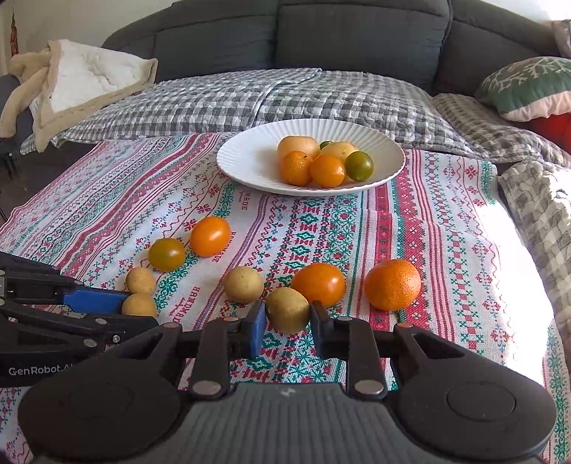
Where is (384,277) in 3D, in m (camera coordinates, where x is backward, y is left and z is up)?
(-0.165, -0.063, -0.028)

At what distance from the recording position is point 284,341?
0.17 meters

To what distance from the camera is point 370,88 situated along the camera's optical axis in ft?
1.83

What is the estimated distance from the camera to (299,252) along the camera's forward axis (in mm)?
229

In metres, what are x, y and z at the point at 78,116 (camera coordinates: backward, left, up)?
(-0.734, 0.759, 0.436)

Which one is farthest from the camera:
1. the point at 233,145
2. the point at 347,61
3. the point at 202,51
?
the point at 202,51

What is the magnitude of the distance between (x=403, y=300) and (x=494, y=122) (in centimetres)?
46.9

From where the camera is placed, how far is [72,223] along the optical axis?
0.29 m

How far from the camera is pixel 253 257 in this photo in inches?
8.91

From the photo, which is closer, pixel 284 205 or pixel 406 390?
pixel 406 390

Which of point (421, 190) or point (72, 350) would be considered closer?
point (72, 350)

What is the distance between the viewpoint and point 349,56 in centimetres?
72.9

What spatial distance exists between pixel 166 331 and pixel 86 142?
2.534ft

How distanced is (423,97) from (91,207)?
2.470ft

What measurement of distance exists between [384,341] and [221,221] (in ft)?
0.57

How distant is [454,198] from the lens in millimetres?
273

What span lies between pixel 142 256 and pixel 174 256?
0.05 meters

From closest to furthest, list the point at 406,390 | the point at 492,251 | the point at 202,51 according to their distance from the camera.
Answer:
the point at 406,390, the point at 492,251, the point at 202,51

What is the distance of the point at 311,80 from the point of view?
65.5 centimetres

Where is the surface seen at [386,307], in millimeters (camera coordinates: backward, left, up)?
(-164, -65, -48)

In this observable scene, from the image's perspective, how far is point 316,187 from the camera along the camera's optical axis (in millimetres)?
272

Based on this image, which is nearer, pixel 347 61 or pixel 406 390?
pixel 406 390

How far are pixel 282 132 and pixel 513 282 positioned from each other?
334 mm
